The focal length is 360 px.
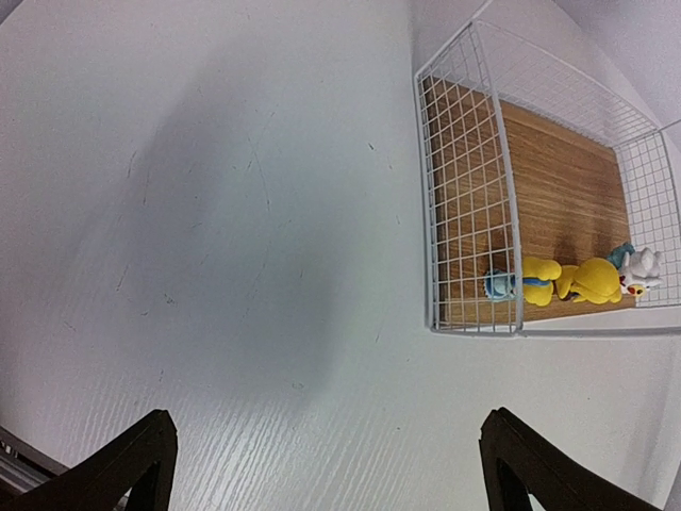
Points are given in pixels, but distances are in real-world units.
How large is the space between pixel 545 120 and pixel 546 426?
28.7 centimetres

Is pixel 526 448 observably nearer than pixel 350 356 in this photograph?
Yes

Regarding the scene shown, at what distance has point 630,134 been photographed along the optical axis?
31.4 centimetres

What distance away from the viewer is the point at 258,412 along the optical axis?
0.637 ft

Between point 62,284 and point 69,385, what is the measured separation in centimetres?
5.9

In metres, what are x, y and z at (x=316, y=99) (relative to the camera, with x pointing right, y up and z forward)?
(-0.010, 0.103, 0.235)

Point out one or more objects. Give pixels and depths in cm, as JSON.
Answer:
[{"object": "yellow toys", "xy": [591, 282], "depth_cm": 22.6}]

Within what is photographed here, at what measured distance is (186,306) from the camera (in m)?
0.191

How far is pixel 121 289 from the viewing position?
7.14 inches

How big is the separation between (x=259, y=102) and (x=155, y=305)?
14.2 cm

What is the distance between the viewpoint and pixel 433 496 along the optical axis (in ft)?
0.717

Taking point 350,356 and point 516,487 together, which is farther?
point 350,356

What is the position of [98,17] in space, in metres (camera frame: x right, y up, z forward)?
(-0.175, 0.175, 0.194)

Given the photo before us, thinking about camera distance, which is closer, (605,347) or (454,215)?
(454,215)

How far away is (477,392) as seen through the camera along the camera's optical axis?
0.240m

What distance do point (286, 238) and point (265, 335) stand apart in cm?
5.8

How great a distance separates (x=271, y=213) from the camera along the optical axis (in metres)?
0.214

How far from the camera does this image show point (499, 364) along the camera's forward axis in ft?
0.817
